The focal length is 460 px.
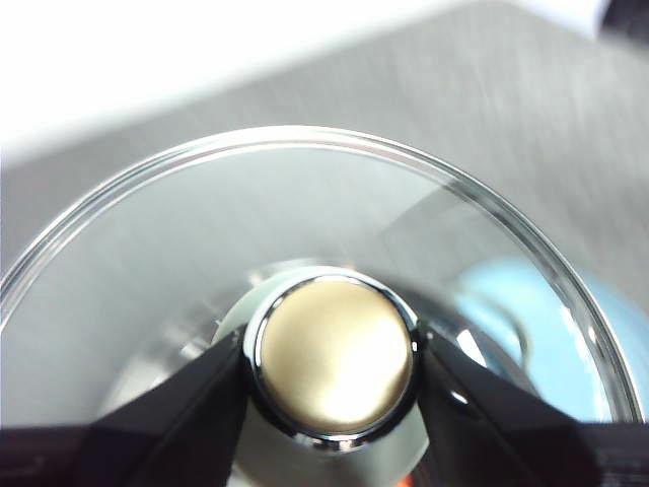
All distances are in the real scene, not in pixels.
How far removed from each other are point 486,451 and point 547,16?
1.064 m

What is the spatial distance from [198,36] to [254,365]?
2.044 feet

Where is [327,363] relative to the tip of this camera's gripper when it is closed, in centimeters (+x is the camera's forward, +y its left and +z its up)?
(-3.0, 0.1, 0.0)

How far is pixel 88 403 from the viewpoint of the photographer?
39.1 cm

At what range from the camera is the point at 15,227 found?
520 millimetres

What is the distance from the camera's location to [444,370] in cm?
9.9

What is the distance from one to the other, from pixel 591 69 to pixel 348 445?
89.6cm

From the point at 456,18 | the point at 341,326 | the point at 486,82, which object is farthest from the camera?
the point at 456,18

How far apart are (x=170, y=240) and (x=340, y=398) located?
45.0cm

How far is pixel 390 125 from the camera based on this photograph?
67.3 cm

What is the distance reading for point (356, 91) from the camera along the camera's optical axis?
72.7cm

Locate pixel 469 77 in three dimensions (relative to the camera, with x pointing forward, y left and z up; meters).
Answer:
(0.766, -0.227, 0.276)

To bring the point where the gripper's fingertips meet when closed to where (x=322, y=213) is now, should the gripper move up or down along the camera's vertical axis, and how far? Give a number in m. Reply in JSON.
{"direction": "up", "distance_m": 0.063}

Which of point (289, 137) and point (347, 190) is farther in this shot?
point (347, 190)

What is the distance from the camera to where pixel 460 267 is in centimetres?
49.9

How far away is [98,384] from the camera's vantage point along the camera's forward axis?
1.319ft

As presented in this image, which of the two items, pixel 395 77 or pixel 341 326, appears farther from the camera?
pixel 395 77

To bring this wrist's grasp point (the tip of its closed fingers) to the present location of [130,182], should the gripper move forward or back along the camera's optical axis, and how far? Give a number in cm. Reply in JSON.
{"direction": "forward", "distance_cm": 8.9}

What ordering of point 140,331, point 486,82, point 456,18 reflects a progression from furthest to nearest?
point 456,18
point 486,82
point 140,331

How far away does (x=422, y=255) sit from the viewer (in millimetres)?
508

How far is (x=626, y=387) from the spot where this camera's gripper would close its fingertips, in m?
0.131

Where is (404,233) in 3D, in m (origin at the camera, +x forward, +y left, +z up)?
(0.530, -0.083, 0.012)

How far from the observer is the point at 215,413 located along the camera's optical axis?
9.5cm

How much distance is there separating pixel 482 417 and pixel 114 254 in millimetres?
491

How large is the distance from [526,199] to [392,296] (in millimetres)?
515

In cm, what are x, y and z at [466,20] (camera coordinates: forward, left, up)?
(91.0, -26.5, 43.9)

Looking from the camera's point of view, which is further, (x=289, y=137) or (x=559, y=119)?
(x=559, y=119)
